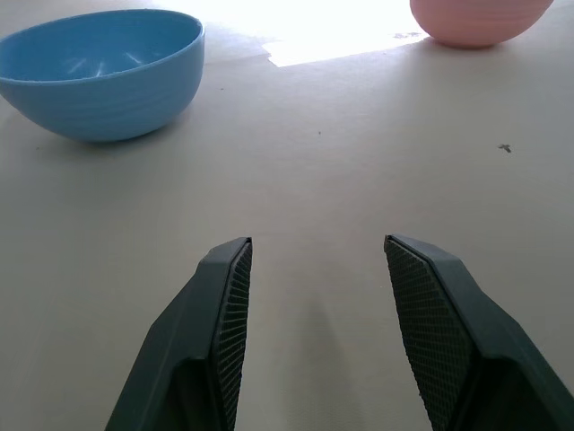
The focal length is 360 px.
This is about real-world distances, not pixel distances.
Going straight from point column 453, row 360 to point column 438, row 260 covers 0.8 inches.
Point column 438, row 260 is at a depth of 3.0 inches.
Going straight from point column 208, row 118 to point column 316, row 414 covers 8.0 inches.
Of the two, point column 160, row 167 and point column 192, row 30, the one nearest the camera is point column 160, row 167.
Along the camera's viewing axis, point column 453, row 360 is 2.6 inches out.
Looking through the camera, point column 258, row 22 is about 16.4 inches away.
